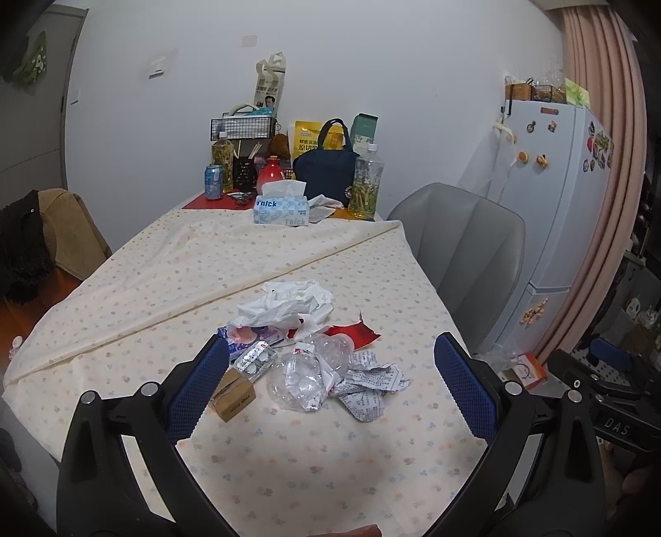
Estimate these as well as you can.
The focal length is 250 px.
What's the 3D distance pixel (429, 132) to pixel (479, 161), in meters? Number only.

0.32

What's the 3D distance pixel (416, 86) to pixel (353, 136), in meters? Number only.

0.43

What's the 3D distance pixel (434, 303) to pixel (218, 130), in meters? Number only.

0.98

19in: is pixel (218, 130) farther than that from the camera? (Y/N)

Y

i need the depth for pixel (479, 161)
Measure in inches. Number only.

43

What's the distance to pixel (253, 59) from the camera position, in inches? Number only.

32

